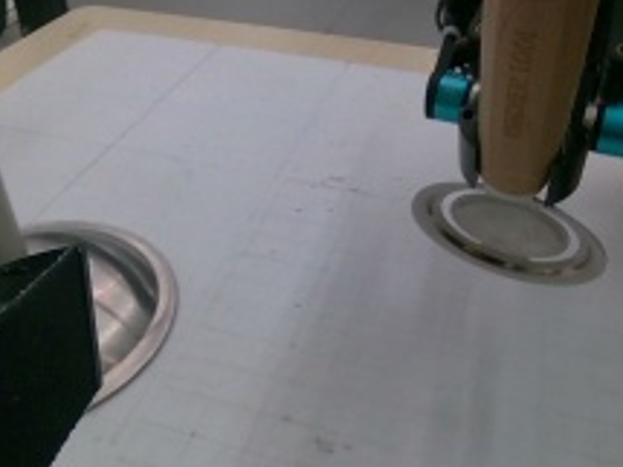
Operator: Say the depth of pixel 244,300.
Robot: 0.332 m
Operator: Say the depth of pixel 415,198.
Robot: 0.405 m
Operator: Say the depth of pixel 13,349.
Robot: 0.074 m
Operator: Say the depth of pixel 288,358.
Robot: 0.301 m
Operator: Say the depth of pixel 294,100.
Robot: 0.508 m
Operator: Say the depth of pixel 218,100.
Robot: 0.504 m
